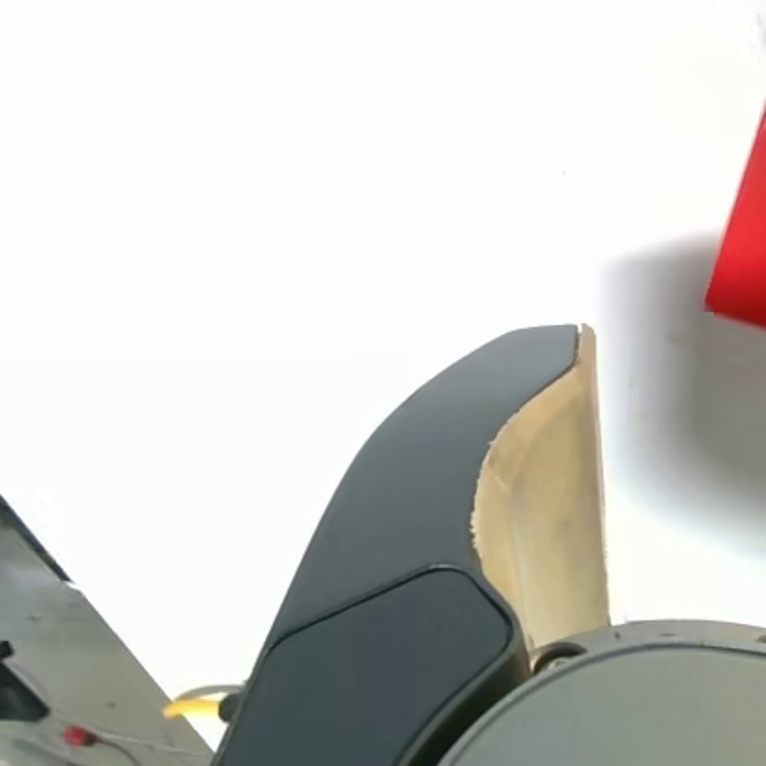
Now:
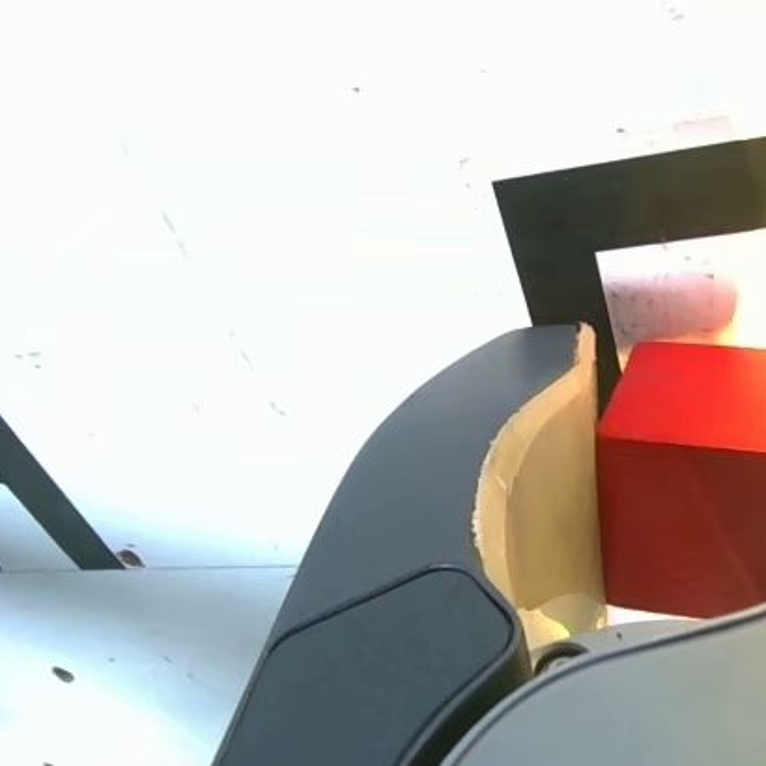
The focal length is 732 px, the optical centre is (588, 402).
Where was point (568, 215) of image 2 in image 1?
out of view
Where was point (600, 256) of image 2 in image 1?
out of view
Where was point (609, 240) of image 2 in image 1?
out of view
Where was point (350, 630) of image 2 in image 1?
on the gripper
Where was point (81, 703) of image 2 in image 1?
out of view
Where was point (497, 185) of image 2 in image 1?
out of view
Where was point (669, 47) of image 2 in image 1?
out of view
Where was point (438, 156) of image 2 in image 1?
out of view
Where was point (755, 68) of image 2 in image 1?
out of view
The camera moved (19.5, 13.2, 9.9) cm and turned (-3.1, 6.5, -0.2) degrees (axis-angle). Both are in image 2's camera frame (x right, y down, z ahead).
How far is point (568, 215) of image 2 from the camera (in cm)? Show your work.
Same point in image 1: out of view, so can't triangulate
Estimated depth ≈ 15.1 cm
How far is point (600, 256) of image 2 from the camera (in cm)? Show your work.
Same point in image 1: out of view, so can't triangulate
Estimated depth ≈ 15.5 cm
